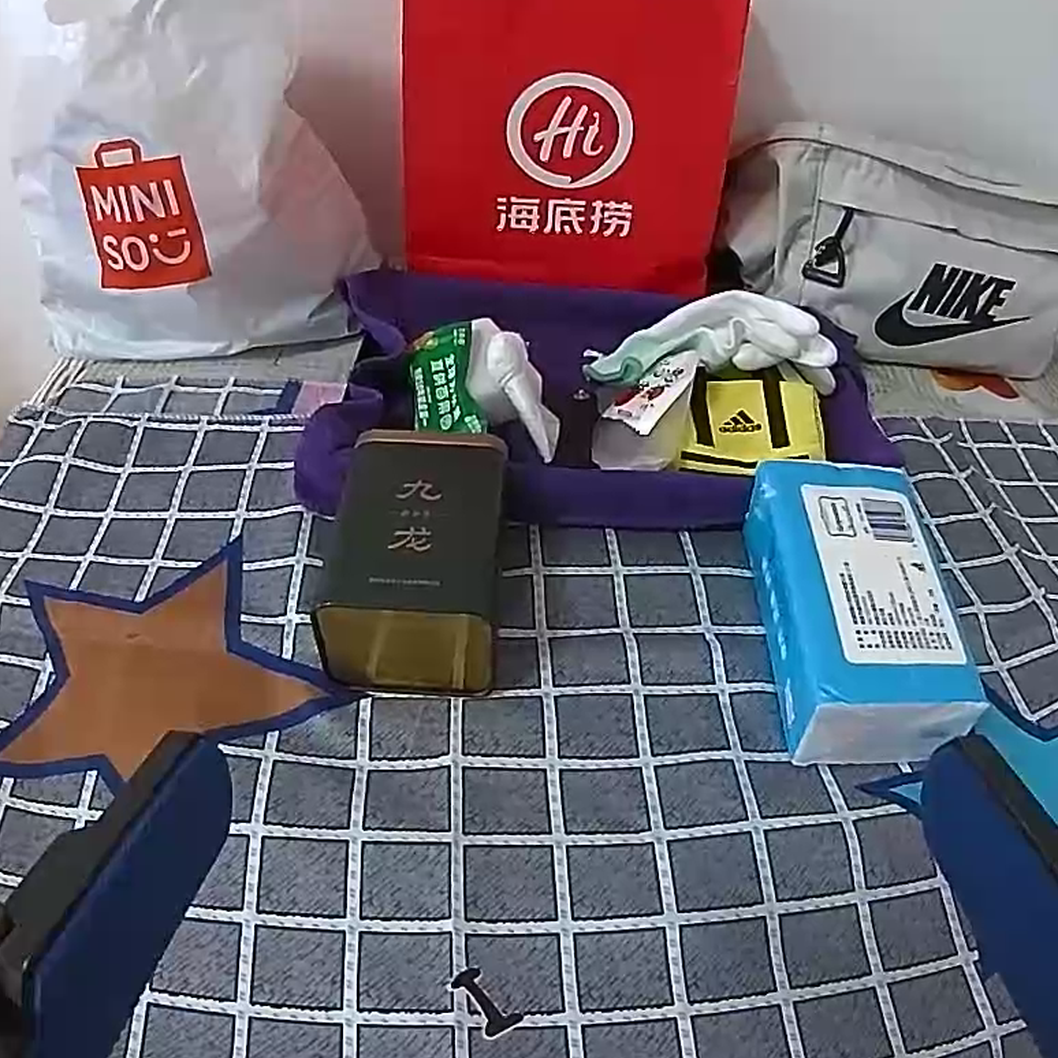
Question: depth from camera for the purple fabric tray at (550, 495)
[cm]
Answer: 46.0cm or so.

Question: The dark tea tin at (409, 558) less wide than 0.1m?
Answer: yes

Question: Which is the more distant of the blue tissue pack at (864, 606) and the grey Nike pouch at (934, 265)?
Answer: The grey Nike pouch.

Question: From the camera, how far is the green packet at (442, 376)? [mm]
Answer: Approximately 517mm.

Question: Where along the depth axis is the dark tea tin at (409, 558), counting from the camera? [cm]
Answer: I'd estimate 36.4cm.

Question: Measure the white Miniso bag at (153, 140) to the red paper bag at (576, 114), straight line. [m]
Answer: Roughly 0.274m.

